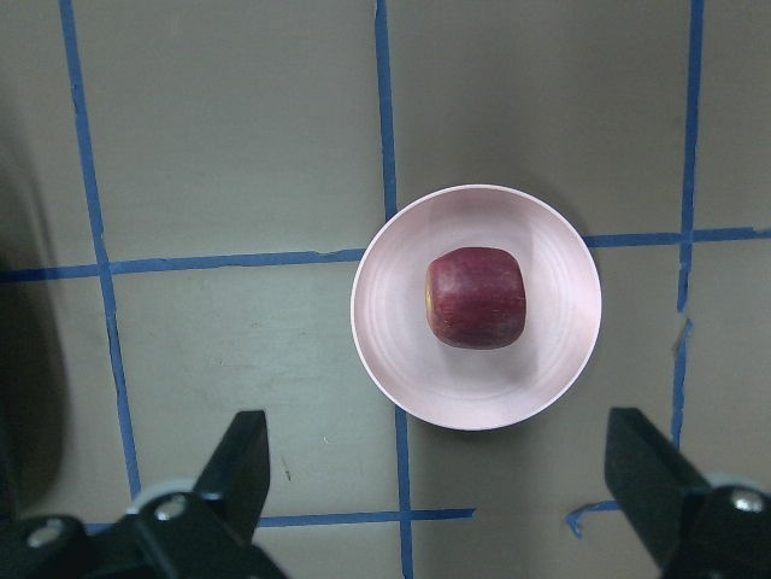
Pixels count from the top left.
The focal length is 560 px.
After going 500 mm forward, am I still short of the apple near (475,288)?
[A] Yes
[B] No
B
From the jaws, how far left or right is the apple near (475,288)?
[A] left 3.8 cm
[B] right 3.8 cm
B
